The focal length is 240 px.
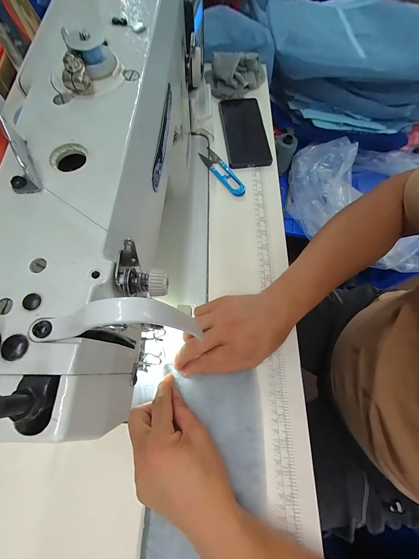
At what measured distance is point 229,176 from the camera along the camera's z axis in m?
0.41

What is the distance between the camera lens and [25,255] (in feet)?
0.39

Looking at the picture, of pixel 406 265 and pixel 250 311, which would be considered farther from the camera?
pixel 406 265

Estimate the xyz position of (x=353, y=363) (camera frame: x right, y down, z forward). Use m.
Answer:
(0.228, 0.132, 0.378)

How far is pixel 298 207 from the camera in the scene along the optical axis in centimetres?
66.8

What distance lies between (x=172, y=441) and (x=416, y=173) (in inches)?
16.08

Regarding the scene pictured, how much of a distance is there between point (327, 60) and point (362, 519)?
0.99 metres

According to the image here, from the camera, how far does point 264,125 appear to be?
44.3 cm

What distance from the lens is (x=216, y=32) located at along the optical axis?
54.6 cm

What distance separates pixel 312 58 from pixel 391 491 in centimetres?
91.6

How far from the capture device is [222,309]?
0.28m

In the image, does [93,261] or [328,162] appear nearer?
[93,261]

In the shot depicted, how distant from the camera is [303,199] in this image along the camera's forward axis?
648 mm

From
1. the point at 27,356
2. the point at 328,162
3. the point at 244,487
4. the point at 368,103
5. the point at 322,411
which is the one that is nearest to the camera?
the point at 27,356

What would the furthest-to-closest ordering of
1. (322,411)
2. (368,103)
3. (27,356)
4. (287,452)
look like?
(368,103) > (322,411) > (287,452) > (27,356)

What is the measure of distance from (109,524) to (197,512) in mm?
325

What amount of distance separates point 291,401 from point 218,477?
0.36 metres

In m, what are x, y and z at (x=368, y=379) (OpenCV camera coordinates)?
(0.221, 0.138, 0.332)

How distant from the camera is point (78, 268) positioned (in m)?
0.12

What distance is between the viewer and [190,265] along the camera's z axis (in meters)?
0.38

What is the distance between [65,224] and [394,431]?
412 millimetres

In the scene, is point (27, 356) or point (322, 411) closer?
point (27, 356)

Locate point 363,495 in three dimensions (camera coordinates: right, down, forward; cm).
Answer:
(23.9, 33.5, 37.2)
